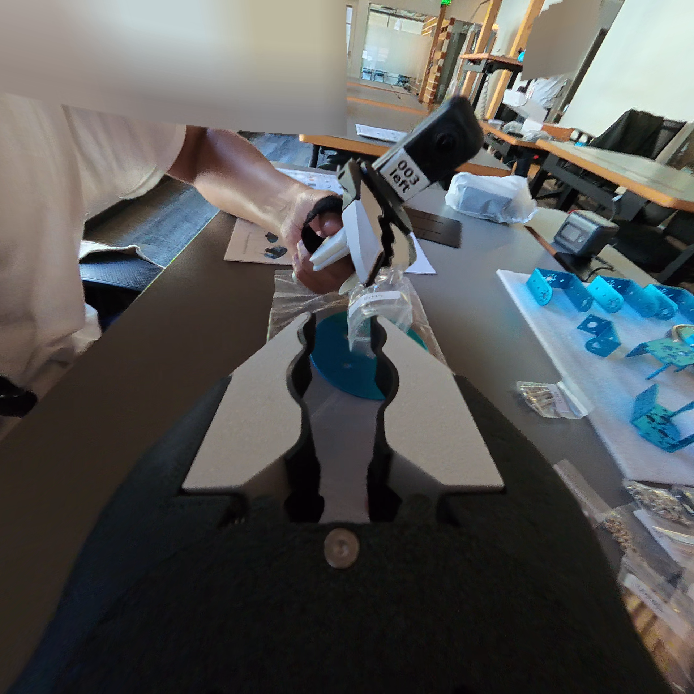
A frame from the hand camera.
camera to the spot at (17, 230) longer than camera to the white board @ (563, 338)? Write 1 for yes and 0 for no. 0
Is the wrapped grey block @ (492, 199) further back in the scene than the teal disc @ (345, 364)? Write 1 for yes and 0 for no. 1
Check which of the spot at (381, 185) and the spot at (584, 99) is farther from the camera. The spot at (584, 99).
How much distance separates the camera from the spot at (67, 291)? [centimetres] 29.0 centimetres.
Which sits in front relative to the camera, the spot at (12, 613) or the spot at (239, 341)? The spot at (12, 613).
